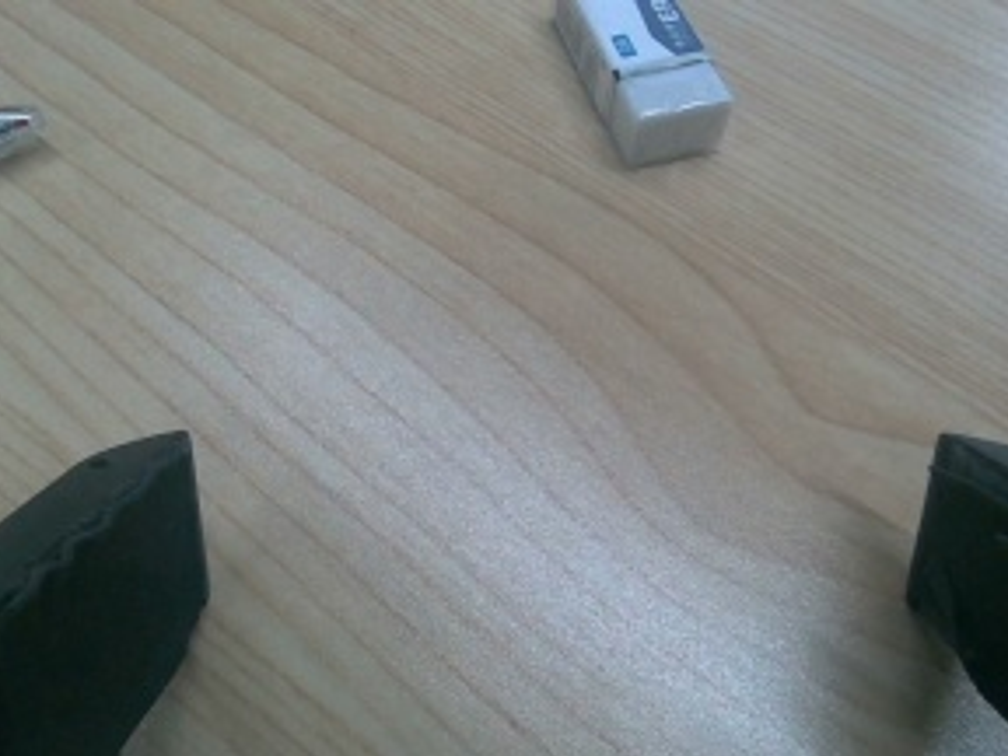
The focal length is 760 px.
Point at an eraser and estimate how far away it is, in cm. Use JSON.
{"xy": [649, 71], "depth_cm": 12.6}
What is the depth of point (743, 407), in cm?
11.0
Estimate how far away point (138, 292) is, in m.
0.12
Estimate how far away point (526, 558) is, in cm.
10.0
